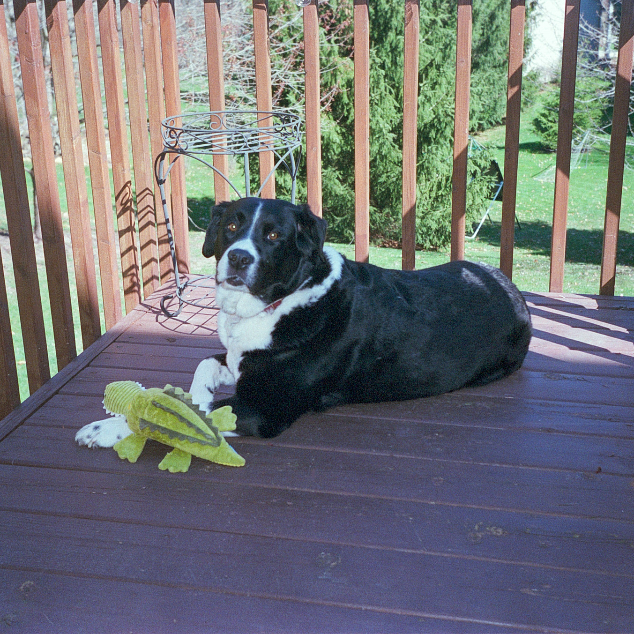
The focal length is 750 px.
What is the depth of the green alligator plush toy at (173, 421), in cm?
213.7
